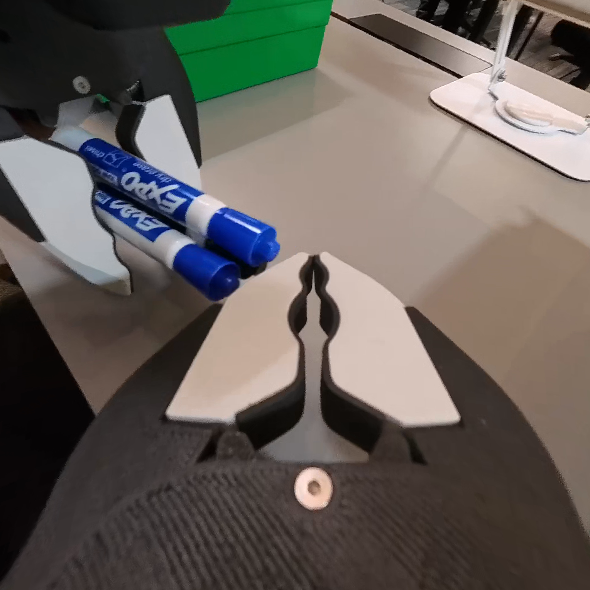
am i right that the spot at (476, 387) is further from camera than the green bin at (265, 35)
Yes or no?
No
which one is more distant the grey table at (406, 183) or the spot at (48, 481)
grey table at (406, 183)
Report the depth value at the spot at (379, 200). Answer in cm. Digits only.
27.6
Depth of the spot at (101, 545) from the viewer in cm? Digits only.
4.9
